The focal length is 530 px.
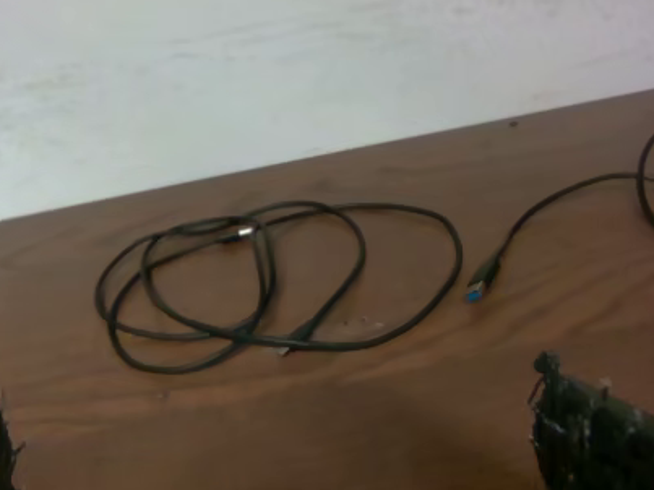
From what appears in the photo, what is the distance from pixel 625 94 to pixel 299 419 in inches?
22.75

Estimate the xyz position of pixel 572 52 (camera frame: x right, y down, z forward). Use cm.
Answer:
(26.9, -21.4, 62.3)

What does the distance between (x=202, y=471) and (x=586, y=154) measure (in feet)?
1.522

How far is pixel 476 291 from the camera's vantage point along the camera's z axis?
1.244ft

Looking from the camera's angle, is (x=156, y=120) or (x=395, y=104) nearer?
(x=156, y=120)

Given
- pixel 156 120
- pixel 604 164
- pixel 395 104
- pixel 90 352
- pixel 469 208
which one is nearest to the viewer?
pixel 90 352

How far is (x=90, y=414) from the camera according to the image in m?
0.318

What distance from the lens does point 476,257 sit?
421mm

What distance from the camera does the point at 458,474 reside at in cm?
26.8

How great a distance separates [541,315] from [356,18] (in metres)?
0.360

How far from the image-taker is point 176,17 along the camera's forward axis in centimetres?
51.9

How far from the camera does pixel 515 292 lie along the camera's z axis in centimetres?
38.1

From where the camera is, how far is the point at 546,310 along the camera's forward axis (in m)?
0.363

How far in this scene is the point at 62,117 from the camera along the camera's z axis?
0.542 meters

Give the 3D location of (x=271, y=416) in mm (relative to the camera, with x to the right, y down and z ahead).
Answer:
(-33, 100, 307)

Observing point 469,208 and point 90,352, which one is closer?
point 90,352

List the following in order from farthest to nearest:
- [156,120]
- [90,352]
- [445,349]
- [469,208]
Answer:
[156,120] > [469,208] > [90,352] > [445,349]

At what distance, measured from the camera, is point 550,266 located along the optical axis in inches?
15.81

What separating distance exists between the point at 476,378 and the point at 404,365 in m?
0.041

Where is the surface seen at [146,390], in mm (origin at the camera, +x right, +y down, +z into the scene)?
(-118, 95, 332)

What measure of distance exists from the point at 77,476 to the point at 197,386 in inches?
3.39

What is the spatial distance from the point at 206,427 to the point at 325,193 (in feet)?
0.963

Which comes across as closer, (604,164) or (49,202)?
(604,164)
